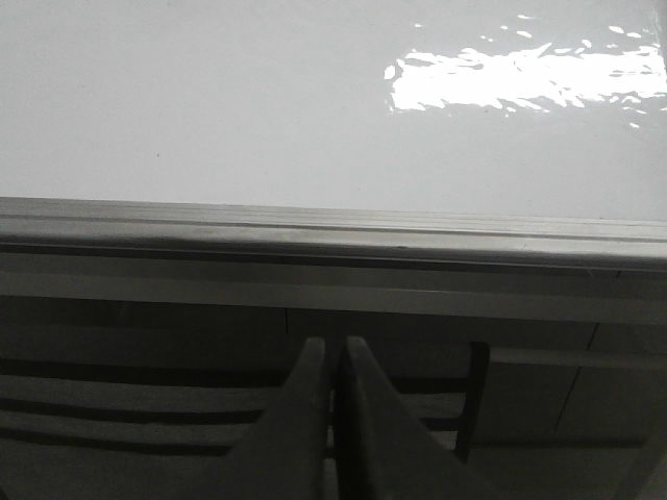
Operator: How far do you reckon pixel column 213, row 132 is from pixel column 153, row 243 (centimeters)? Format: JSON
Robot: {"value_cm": 6.1}
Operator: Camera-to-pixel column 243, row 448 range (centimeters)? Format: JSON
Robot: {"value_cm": 7.2}
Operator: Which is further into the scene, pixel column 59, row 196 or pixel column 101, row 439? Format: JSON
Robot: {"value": "pixel column 101, row 439"}
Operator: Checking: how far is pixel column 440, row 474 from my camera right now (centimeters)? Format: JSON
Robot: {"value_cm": 6.6}
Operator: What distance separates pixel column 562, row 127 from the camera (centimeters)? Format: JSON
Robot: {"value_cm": 24.5}
